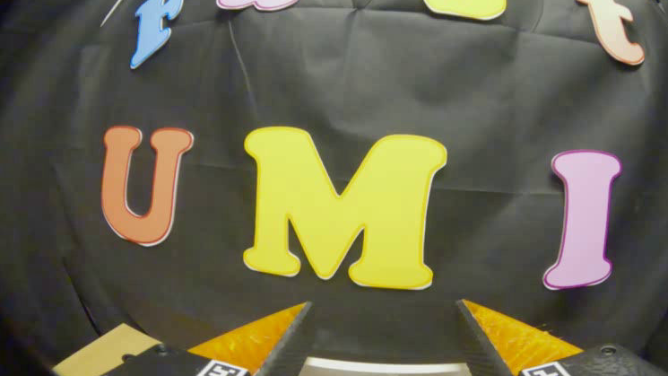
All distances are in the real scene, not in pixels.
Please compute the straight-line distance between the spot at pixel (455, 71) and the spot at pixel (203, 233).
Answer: Looks like 57.8 cm.
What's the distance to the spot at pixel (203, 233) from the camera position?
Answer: It's 51.6 cm away.
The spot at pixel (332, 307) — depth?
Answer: That's 48.1 cm.
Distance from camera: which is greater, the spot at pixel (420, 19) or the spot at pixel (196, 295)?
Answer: The spot at pixel (196, 295) sits farther back.
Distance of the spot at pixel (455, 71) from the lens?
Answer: I'd estimate 43.6 cm.
